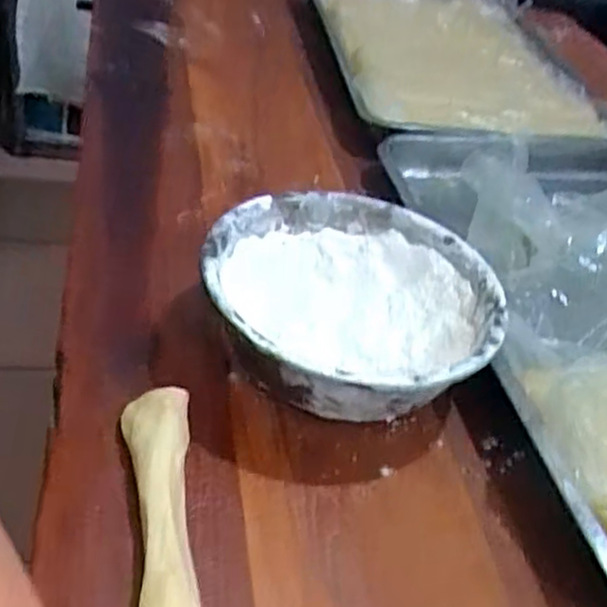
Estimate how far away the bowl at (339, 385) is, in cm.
57.2
